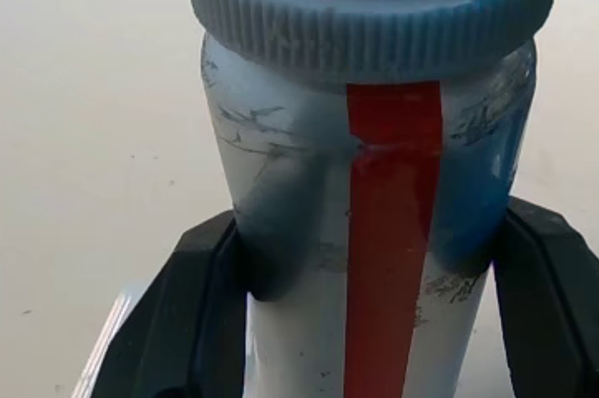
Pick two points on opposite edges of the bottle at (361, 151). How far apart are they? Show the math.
True size ≈ 4.6 cm
Endpoints: (213, 119), (509, 184)
Size in the image = √((509 − 213)² + (184 − 119)²) = 303 px
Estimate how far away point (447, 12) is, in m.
0.072
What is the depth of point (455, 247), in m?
0.102
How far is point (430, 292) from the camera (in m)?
0.107
